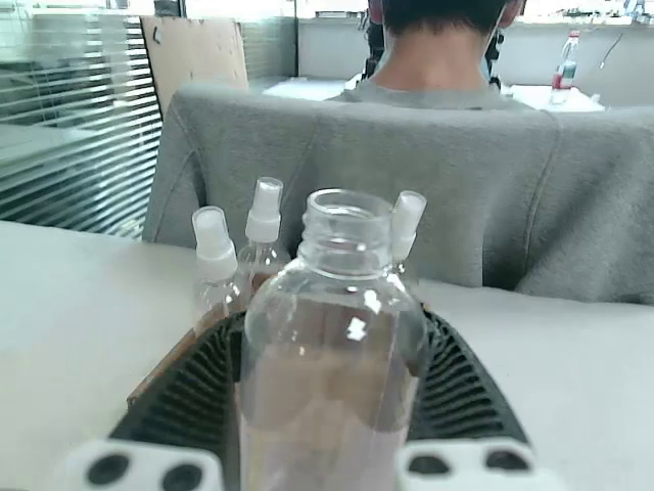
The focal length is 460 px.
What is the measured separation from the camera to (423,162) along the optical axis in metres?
0.42

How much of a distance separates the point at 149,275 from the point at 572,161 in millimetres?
435

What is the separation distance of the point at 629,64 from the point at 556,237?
2293 mm

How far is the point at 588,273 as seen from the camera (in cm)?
45.3

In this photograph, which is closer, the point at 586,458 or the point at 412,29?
the point at 586,458

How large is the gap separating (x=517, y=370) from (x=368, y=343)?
1.046 ft

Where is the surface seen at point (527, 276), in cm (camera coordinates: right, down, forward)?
(19.8, 3.2, 47.5)

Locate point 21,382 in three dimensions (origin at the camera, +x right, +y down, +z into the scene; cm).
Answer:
(-24.3, 10.5, 35.6)

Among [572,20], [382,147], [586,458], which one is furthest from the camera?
[572,20]

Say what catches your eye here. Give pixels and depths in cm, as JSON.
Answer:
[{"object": "open-necked bottle", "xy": [333, 389], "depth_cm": 10.8}]

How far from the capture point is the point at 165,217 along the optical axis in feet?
1.79

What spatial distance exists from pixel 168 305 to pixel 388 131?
269 mm

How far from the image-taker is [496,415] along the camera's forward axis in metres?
0.09

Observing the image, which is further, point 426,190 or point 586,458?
point 426,190

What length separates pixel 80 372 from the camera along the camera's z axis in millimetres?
368

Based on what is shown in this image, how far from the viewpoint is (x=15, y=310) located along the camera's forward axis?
1.442ft

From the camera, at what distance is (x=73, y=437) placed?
12.29 inches

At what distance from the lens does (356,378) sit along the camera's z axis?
107 millimetres
